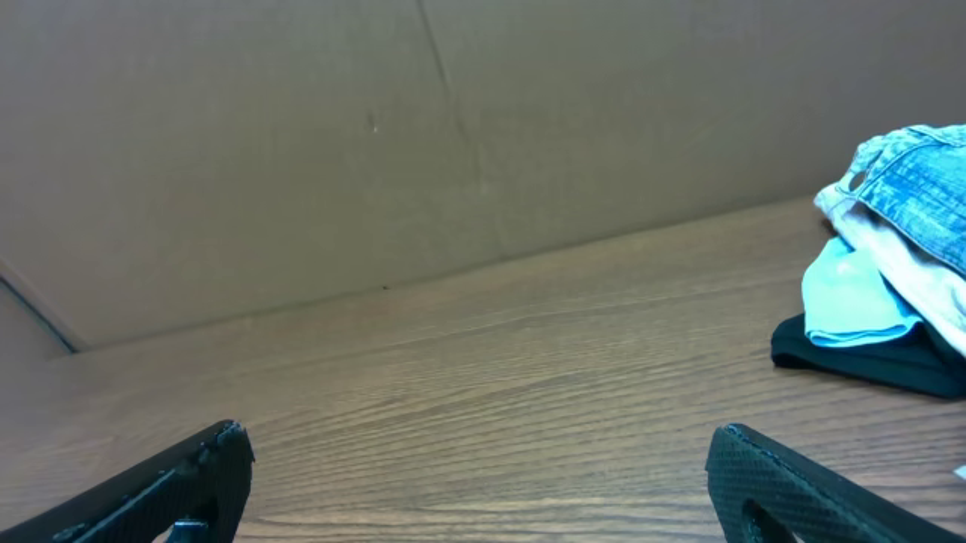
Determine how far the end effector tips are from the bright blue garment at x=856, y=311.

33.5 cm

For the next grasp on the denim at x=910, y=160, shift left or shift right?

Right

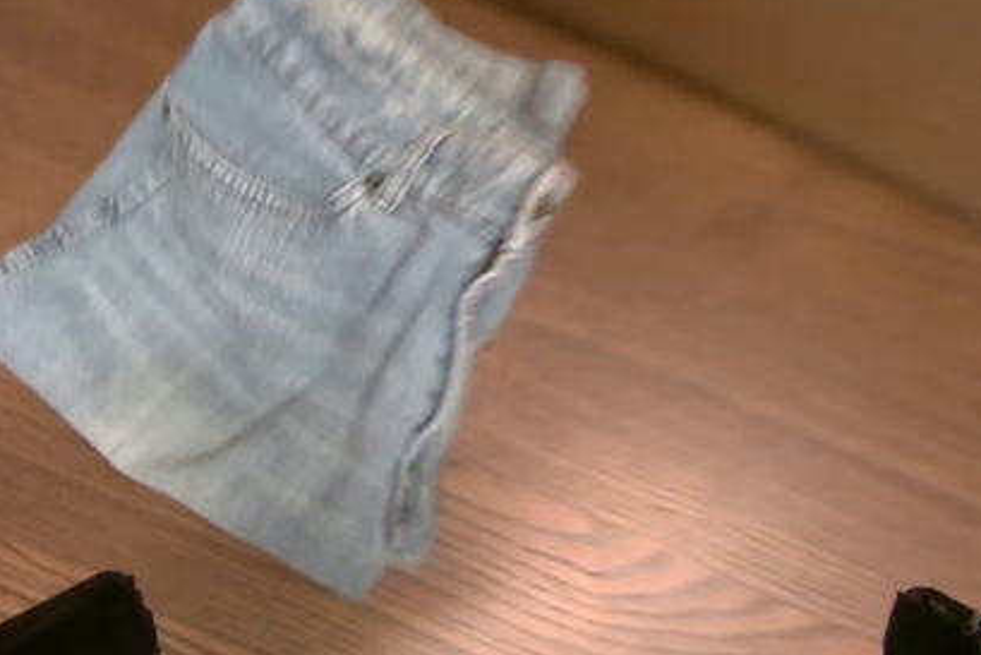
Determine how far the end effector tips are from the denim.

29.7 cm

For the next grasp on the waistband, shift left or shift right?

Left

